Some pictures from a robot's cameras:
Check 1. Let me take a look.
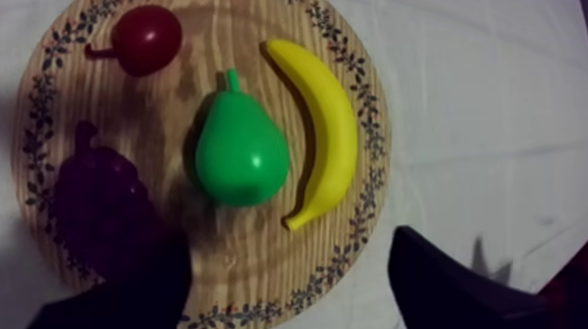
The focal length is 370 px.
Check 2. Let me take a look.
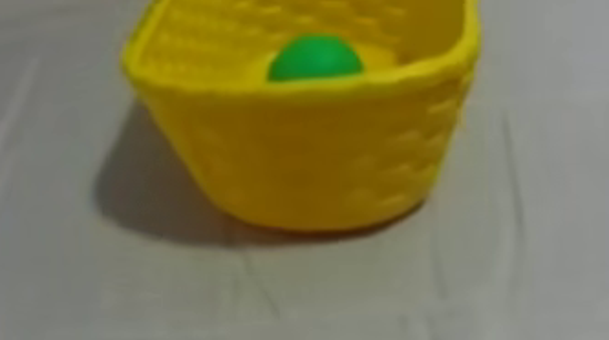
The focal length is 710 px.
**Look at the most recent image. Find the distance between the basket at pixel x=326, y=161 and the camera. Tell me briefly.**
The depth of the basket at pixel x=326, y=161 is 14.1 inches.

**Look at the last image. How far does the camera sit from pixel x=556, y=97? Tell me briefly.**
Along the camera's viewing axis, pixel x=556, y=97 is 19.7 inches out.

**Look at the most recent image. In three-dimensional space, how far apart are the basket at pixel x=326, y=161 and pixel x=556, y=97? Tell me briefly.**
Measured in 3D, the distance from the basket at pixel x=326, y=161 to pixel x=556, y=97 is 9.1 inches.

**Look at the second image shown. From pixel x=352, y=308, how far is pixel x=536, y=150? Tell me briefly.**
Going straight from pixel x=352, y=308 to pixel x=536, y=150 covers 7.1 inches.

